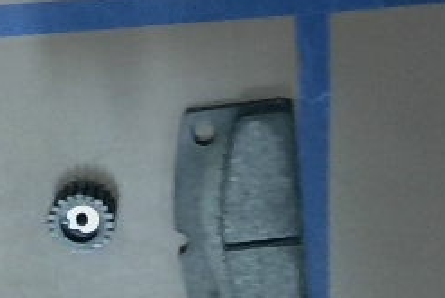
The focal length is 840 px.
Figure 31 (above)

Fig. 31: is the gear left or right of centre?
left
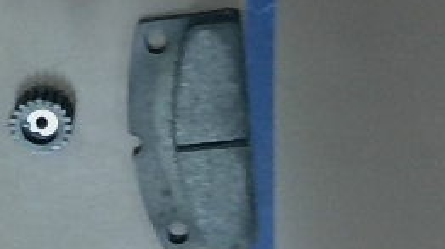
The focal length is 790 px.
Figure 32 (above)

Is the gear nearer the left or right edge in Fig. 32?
left
